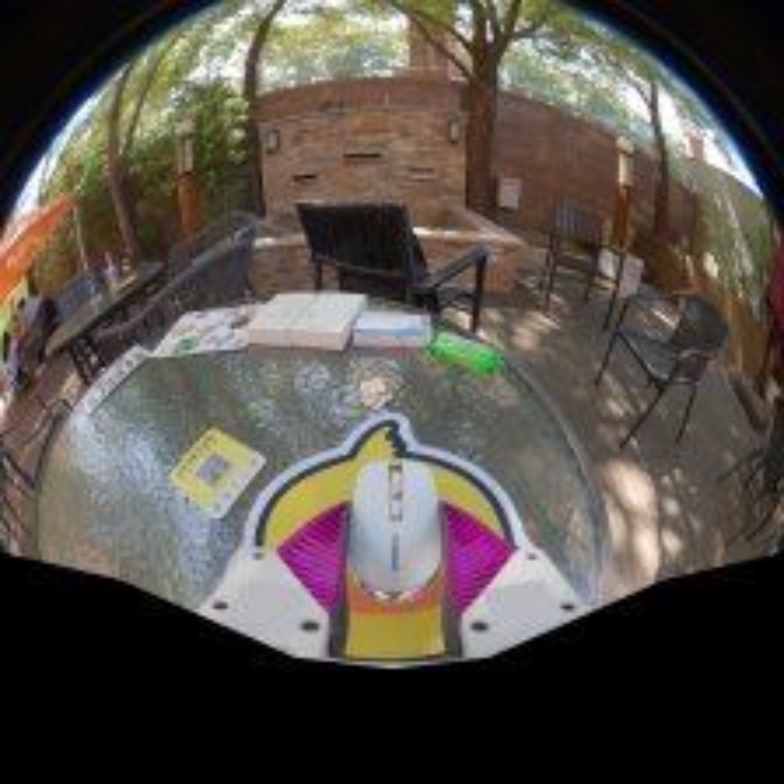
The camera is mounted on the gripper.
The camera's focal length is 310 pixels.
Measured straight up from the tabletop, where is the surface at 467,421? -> 0.0 centimeters
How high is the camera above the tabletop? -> 23.4 centimeters
